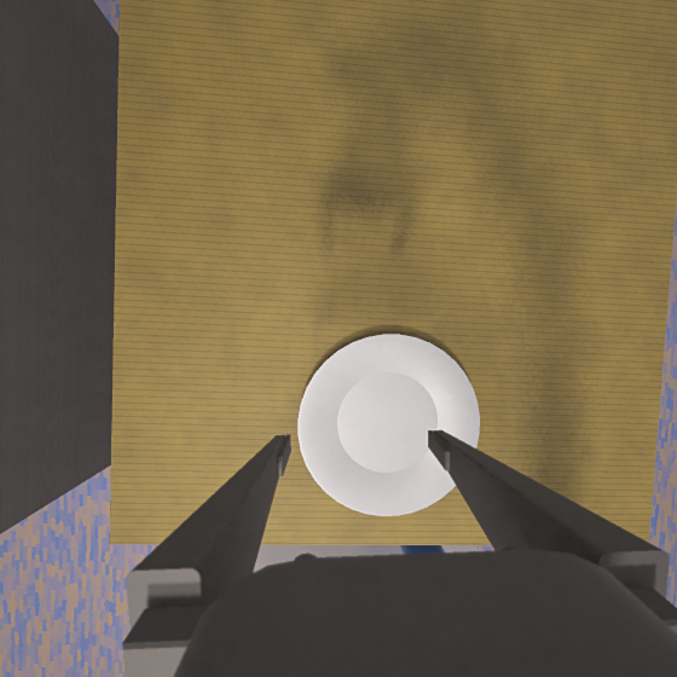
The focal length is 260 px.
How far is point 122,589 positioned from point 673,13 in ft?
6.728

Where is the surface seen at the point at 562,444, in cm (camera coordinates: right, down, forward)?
(30.4, 14.3, 34.6)

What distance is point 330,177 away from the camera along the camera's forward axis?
320 mm

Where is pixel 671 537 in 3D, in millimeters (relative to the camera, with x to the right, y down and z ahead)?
(1471, 878, 1128)

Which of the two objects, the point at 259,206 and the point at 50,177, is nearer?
the point at 259,206

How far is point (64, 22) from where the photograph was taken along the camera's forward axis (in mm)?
396

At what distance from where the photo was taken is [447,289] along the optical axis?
1.089ft

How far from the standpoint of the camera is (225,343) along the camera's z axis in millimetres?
320

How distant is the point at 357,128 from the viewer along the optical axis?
0.320m

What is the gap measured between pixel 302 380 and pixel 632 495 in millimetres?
482

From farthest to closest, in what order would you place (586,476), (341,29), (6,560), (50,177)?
1. (6,560)
2. (50,177)
3. (586,476)
4. (341,29)

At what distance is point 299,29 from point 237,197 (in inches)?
8.60

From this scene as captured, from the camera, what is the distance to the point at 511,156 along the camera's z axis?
330mm

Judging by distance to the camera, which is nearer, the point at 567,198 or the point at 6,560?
the point at 567,198

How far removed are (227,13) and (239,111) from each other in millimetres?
116

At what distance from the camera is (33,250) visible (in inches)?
14.46

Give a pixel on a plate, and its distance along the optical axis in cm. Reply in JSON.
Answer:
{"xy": [385, 423], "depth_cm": 32.9}

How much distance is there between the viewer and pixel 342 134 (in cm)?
31.9
